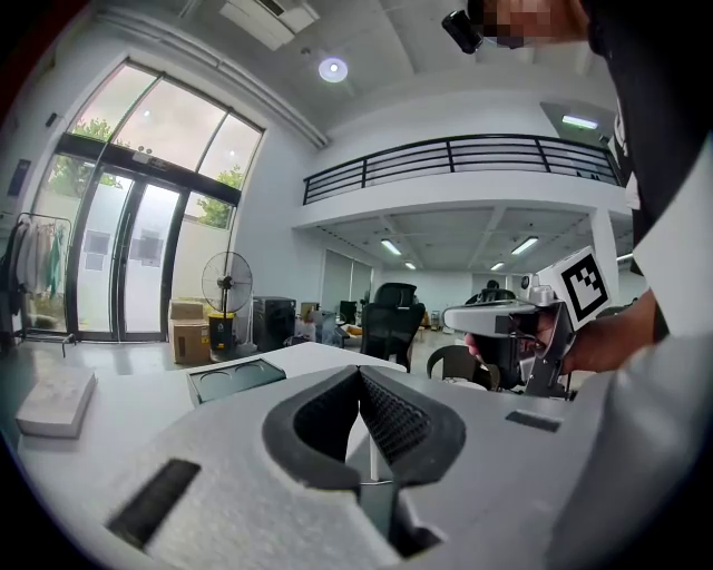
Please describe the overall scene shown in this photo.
The photo shows a bright, white-walled indoor workspace with a high ceiling, tall glass doors and an upper level bordered by a dark railing. A gripper with dark, textured fingers is in the foreground above a white table, and a person on the right is holding a device bearing a black-and-white square marker. Office furniture and assorted items can be seen in the background.

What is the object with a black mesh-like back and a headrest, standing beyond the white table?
An office chair.

distance from camera to the box at (x=234, y=379)?
about 0.36 m

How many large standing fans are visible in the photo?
One standing fan.

I need to know: is the spot at (x=340, y=243) over 9 m from the camera? (Y/N)
N

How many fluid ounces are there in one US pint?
One US pint contains 16 US fluid ounces.

